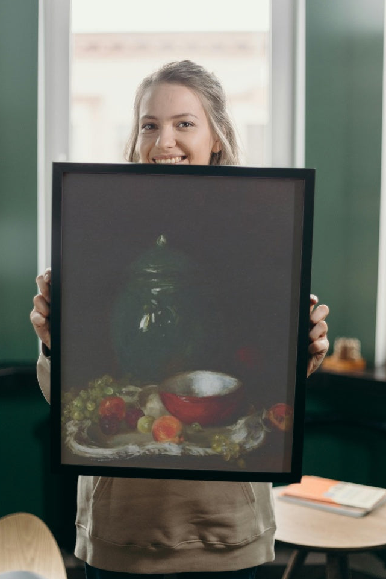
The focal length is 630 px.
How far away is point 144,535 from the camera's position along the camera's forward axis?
3.35 feet

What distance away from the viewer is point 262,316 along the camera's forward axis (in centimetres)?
92

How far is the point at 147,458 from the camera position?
93cm

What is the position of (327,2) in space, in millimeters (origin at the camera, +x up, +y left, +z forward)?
(1117, -526, 2464)

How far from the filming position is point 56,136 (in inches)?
98.9

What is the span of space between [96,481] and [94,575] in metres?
0.17

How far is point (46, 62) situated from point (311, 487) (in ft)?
6.09

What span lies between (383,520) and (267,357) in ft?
3.51

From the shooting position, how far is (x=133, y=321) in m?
0.92

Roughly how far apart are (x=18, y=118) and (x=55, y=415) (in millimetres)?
1794

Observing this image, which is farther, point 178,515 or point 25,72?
point 25,72

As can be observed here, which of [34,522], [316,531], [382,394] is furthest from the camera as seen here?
[382,394]

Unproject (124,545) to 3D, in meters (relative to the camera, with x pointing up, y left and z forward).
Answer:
(-0.42, 0.11, 1.03)

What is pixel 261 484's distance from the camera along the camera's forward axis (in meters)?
1.11

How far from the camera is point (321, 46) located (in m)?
2.48

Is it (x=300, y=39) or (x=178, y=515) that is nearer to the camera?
(x=178, y=515)

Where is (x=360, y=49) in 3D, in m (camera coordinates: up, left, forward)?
(0.94, -0.65, 2.46)

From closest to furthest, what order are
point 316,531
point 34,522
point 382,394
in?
1. point 34,522
2. point 316,531
3. point 382,394

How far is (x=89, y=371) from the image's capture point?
935 millimetres

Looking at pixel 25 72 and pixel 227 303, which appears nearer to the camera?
pixel 227 303

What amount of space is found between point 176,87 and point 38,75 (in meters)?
1.50

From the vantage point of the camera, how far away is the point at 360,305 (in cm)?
255

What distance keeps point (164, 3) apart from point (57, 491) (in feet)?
6.50
